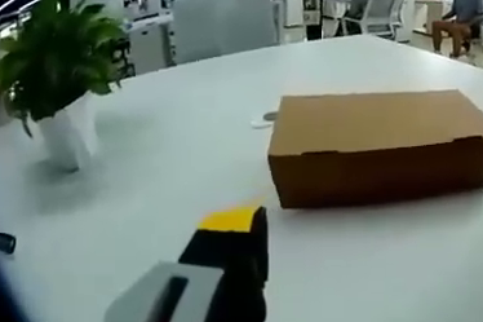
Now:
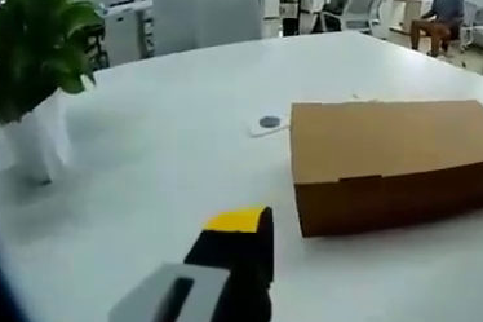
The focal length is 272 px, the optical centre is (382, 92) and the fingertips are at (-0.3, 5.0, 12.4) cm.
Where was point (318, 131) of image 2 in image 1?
[303, 117]
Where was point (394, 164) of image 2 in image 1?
[363, 144]
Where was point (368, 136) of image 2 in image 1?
[343, 120]
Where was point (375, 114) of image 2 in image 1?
[355, 103]
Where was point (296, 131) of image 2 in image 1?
[282, 117]
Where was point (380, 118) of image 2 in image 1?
[360, 106]
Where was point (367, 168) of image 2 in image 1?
[334, 145]
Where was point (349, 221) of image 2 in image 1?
[326, 195]
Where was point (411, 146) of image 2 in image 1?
[382, 129]
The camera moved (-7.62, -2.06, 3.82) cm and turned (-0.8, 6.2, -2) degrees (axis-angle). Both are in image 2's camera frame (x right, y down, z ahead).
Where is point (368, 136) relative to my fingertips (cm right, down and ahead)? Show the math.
Match in image 1: (343, 120)
Lens distortion: small
Without the rotation = (343, 120) rotated by (0.8, -6.2, 2) degrees = (312, 115)
Disparity in x = 312 - 368 = -56 px
Pixels from centre = 312 - 382 = -70 px
Depth = (focal length × move right - pixels from centre × move ahead) / disparity = (272 × (-7.62) - (-70) × 3.82) / (-56) = (-2072.64 - (-267.4)) / (-56) = -1805.24 / (-56) = 32.2 cm
Right of the camera = (x - centre x) × depth / focal length = (368 - 382) × 32.2 / 272 = -1.7 cm
Down from the camera = (y - centre y) × depth / focal length = (136 - 92) × 32.2 / 272 = 5.2 cm
From the fingertips = (right, down, depth) - fingertips = (-1.7, 5.2, 32.2) - (-0.3, 5.0, 12.4) = (-1.4, 0.2, 19.8) cm
Between the fingers? no
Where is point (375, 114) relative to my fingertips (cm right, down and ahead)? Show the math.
Match in image 1: (355, 103)
Lens distortion: small
Without the rotation = (355, 103) rotated by (0.8, -6.2, 2) degrees = (325, 98)
Disparity in x = 325 - 375 = -50 px
Pixels from centre = 325 - 382 = -57 px
Depth = (focal length × move right - pixels from centre × move ahead) / disparity = (272 × (-7.62) - (-57) × 3.82) / (-50) = (-2072.64 - (-217.74)) / (-50) = -1854.9 / (-50) = 37.1 cm
Right of the camera = (x - centre x) × depth / focal length = (375 - 382) × 37.1 / 272 = -1.0 cm
Down from the camera = (y - centre y) × depth / focal length = (114 - 92) × 37.1 / 272 = 3.0 cm
From the fingertips = (right, down, depth) - fingertips = (-1.0, 3.0, 37.1) - (-0.3, 5.0, 12.4) = (-0.7, -2.0, 24.7) cm
Between the fingers? no
